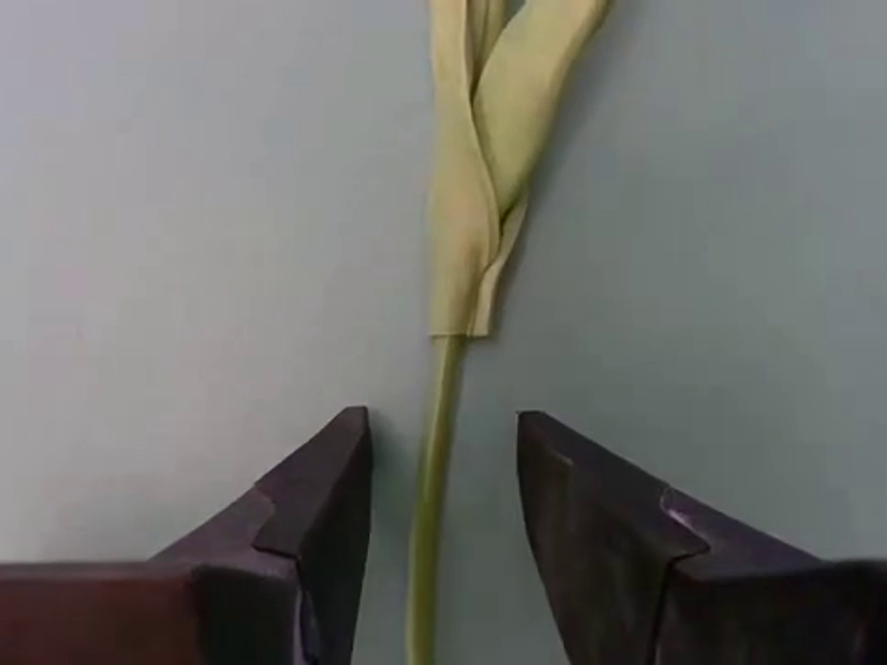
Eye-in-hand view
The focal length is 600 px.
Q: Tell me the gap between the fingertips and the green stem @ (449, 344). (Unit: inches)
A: It's 0.7 inches.
